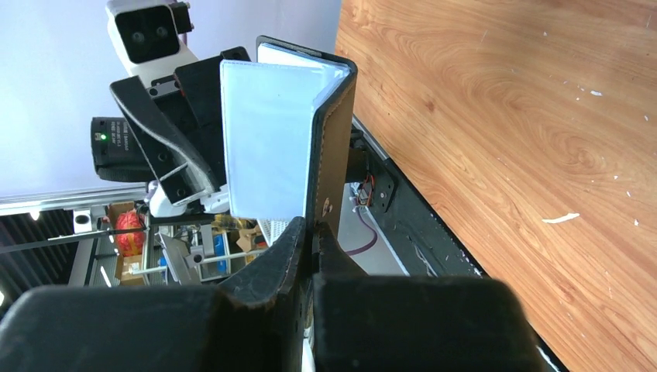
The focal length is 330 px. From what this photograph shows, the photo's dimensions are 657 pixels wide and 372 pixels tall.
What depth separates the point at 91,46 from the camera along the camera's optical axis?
611mm

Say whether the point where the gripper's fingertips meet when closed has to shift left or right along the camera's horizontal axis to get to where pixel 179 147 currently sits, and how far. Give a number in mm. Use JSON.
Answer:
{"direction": "left", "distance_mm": 88}

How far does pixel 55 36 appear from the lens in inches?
22.94

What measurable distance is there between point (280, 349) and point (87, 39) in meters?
0.747

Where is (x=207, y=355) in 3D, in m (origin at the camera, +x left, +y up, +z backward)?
(0.013, -0.019, -0.036)

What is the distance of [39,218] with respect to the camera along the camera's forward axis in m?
3.772

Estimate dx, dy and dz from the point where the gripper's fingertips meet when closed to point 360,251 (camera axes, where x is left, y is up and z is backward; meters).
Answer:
(-0.078, -0.119, -0.526)

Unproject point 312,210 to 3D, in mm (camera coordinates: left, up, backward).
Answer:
(5, -11, -137)

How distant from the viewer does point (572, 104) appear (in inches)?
10.62

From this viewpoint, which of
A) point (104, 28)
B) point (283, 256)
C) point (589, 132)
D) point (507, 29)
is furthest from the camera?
point (104, 28)

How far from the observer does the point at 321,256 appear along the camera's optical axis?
9.6cm

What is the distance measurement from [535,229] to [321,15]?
1.988 feet

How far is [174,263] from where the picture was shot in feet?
2.615

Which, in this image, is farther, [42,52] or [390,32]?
[42,52]

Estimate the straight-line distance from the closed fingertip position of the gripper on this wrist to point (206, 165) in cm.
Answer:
9.2

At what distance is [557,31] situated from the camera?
27.5cm

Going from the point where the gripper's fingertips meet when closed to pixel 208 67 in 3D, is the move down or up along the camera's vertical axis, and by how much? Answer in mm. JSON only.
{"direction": "up", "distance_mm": 113}

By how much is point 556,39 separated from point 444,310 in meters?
0.333

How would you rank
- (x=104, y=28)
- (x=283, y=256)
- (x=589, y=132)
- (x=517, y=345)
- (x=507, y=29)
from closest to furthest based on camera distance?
1. (x=517, y=345)
2. (x=283, y=256)
3. (x=589, y=132)
4. (x=507, y=29)
5. (x=104, y=28)

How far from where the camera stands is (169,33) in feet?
0.858

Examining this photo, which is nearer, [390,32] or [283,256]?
[283,256]

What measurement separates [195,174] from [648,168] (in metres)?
0.311

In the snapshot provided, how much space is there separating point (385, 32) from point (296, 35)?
0.275 meters

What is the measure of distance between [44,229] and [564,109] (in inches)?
197.21

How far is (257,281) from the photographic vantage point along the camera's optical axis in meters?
0.077

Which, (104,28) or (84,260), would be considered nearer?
(104,28)

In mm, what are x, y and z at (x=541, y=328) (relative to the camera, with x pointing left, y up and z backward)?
(-209, -140, -318)
